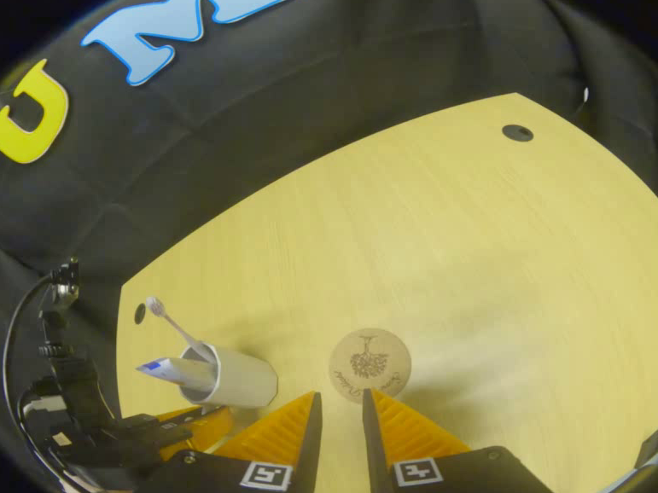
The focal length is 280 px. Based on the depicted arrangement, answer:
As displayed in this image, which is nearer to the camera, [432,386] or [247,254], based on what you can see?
[432,386]

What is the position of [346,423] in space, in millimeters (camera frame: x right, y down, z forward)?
(17, 190, 219)

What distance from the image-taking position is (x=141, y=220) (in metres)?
0.58

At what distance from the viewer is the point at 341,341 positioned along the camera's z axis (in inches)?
10.65

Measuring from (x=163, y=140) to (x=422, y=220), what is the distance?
0.49m

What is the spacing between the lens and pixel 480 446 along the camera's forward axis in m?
0.16

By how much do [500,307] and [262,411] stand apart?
28.3 centimetres

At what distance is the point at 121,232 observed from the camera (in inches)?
23.03

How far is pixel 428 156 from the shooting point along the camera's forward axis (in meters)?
0.38

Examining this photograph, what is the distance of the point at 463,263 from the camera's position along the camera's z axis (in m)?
0.27

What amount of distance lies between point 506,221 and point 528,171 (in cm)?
11.0

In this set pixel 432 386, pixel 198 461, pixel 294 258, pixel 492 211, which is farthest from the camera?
pixel 294 258

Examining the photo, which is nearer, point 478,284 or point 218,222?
point 478,284

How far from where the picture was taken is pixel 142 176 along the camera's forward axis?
49.4 cm

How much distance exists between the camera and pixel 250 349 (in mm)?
314

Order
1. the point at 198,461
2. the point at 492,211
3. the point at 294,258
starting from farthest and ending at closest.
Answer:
the point at 294,258 → the point at 492,211 → the point at 198,461

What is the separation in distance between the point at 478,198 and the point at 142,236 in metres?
0.73

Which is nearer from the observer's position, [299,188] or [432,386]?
[432,386]

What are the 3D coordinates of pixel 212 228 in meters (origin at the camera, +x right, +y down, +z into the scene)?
(-0.223, -0.048, 0.514)

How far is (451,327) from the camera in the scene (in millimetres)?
236

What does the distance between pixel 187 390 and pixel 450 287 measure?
0.29 meters

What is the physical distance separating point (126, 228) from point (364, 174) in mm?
589

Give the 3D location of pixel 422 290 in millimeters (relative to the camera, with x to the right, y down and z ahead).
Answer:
(94, 48, 270)
